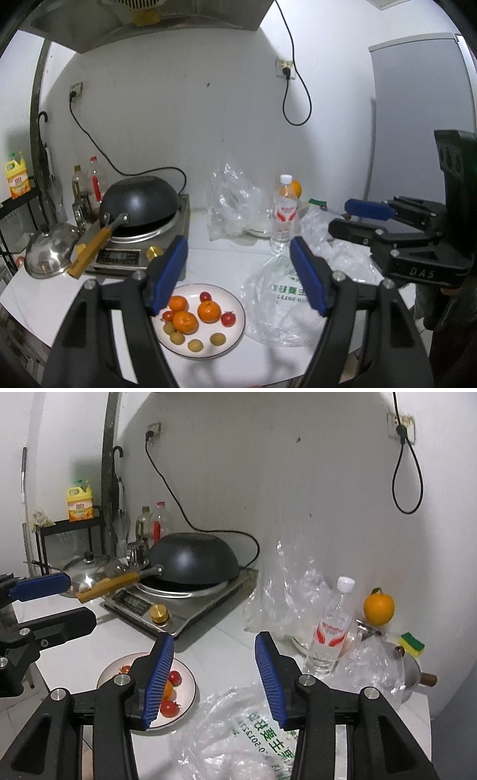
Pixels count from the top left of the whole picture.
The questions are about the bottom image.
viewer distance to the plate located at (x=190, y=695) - 344 millimeters
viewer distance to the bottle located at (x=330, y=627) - 366 millimeters
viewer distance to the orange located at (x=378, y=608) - 516 millimeters
